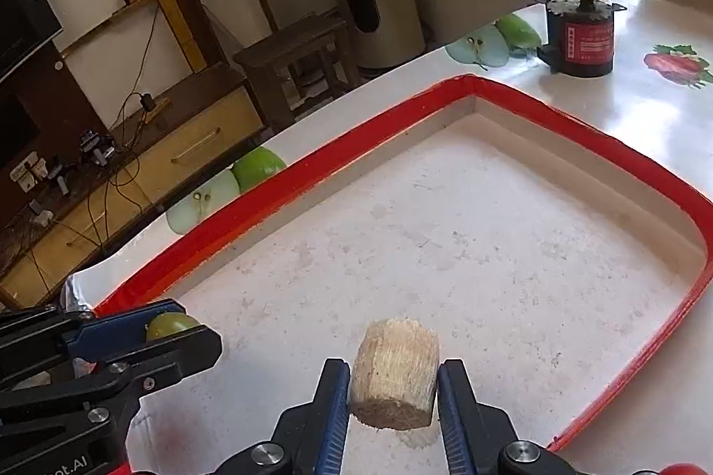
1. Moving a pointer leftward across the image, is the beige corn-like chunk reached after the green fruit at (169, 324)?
no
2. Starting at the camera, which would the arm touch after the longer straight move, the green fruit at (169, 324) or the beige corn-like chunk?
the green fruit
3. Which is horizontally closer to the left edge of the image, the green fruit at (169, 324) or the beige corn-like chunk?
the green fruit
